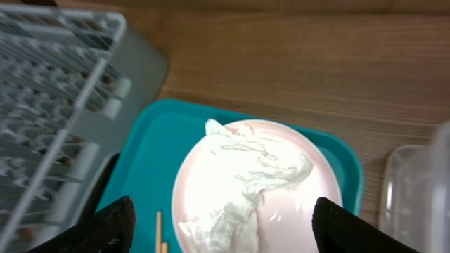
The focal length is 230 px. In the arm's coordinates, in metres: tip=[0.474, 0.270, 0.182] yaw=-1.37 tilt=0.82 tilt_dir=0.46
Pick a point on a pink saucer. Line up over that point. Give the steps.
Pink saucer: pixel (285, 211)
Where the gripper would land: (264, 210)
Error right in the image ≈ 0.023 m
Error up in the image ≈ -0.002 m
Image right, in the arm's axes = (cos(yaw), sin(yaw)) = (cos(-1.37), sin(-1.37)) = (0.199, -0.980)
Image up, in the arm's axes = (-sin(yaw), cos(yaw)) = (0.980, 0.199)
Move = error right × image right + error up × image up = 0.023 × (0.199, -0.980) + (-0.002) × (0.980, 0.199) = (0.003, -0.023) m
Goal = tip + move = (0.474, 0.270) + (0.003, -0.023) = (0.477, 0.247) m
Length of the move = √(0.003² + (-0.023)²) = 0.023 m
Lined up before moving (within 0.02 m)? 0.023 ≥ 0.02, so no
